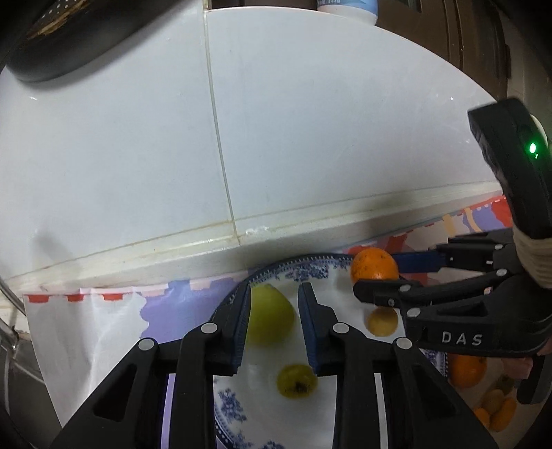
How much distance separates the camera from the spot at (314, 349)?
About 7.4 centimeters.

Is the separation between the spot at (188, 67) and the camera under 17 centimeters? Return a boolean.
true

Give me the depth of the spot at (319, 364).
Somewhere near 6.6 centimeters.

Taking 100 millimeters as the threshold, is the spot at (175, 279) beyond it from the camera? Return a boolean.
true

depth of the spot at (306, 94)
I'd say 13.5 centimeters.

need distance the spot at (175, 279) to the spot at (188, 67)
My estimate is 19.5 centimeters.

